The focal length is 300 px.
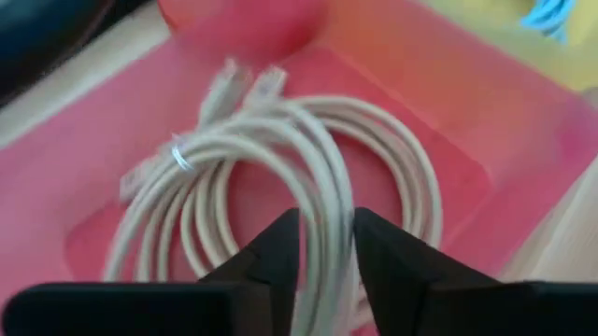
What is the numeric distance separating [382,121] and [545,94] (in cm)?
7.9

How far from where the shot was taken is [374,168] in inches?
7.69

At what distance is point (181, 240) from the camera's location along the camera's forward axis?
0.587ft

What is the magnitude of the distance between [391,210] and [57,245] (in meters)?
0.205

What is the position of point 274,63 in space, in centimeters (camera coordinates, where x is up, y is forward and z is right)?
(8.2, 23.0, -2.0)

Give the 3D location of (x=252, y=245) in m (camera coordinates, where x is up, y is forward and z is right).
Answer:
(-0.018, 0.075, -0.012)

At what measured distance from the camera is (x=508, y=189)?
0.613 feet

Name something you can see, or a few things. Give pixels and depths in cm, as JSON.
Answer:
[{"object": "plugs", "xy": [268, 86], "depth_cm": 20.9}]

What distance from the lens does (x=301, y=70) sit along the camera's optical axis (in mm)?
230

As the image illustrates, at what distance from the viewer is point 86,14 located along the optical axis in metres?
0.257

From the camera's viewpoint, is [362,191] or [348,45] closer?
[362,191]

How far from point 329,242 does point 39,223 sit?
0.607 ft

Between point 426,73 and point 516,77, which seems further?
point 426,73

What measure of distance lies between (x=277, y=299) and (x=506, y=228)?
0.172 m

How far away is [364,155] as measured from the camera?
7.84 inches

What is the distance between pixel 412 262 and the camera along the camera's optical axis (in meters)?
0.066

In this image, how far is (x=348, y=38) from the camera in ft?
0.724

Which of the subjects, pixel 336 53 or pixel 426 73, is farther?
pixel 336 53
